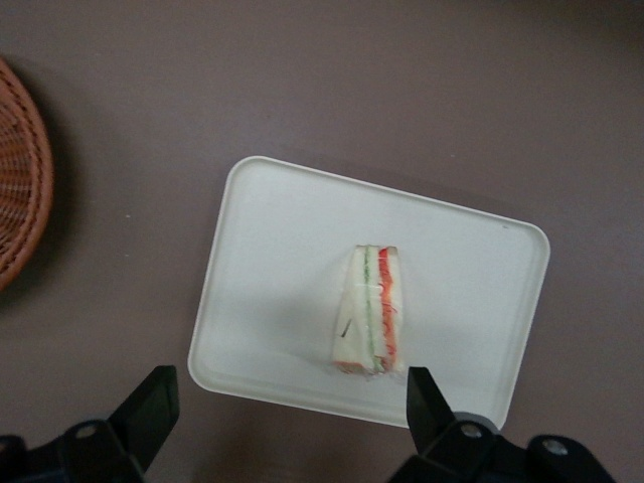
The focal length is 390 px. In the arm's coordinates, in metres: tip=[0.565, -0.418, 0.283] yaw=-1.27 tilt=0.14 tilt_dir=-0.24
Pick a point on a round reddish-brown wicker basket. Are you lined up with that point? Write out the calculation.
Round reddish-brown wicker basket: pixel (25, 153)
Going straight down, the gripper lands at: (294, 282)
Offset right in the image ≈ -0.270 m
Offset up in the image ≈ 0.141 m
Image right, in the arm's axes = (cos(yaw), sin(yaw)) = (cos(-1.27), sin(-1.27)) = (0.296, -0.955)
Image up, in the arm's axes = (-sin(yaw), cos(yaw)) = (0.955, 0.296)
Move = offset right * image right + offset up * image up = -0.270 * (0.296, -0.955) + 0.141 * (0.955, 0.296) = (0.055, 0.300) m
New position = tip + move = (0.565, -0.418) + (0.055, 0.300) = (0.620, -0.118) m
Distance to move = sqrt(0.055^2 + 0.300^2) = 0.305 m
Lined up (within 0.02 m)? 0.305 >= 0.02, so no
